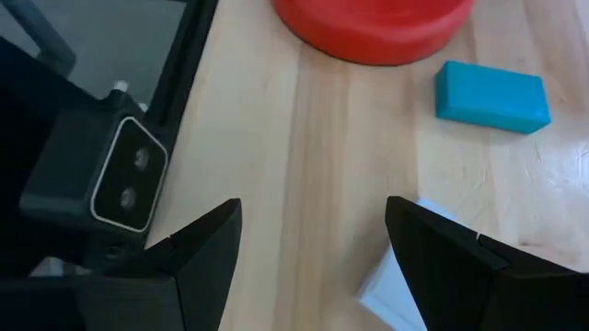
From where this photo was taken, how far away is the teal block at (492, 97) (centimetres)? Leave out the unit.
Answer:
17.9
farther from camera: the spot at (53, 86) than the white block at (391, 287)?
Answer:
Yep
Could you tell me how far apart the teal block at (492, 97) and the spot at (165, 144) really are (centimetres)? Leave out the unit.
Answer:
19.5
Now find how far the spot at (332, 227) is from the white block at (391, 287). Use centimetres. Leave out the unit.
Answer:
4.1
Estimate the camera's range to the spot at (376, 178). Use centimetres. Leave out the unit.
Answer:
17.2
